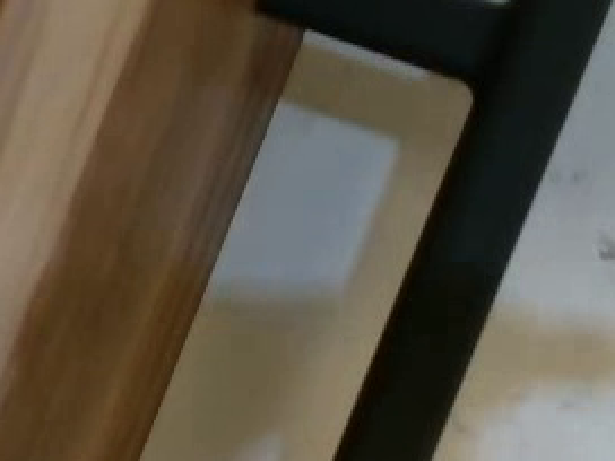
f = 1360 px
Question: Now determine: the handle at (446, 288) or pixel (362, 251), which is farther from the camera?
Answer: pixel (362, 251)

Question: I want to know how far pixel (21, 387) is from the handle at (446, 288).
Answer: 7.0 cm

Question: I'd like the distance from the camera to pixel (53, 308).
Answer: 19.5 cm

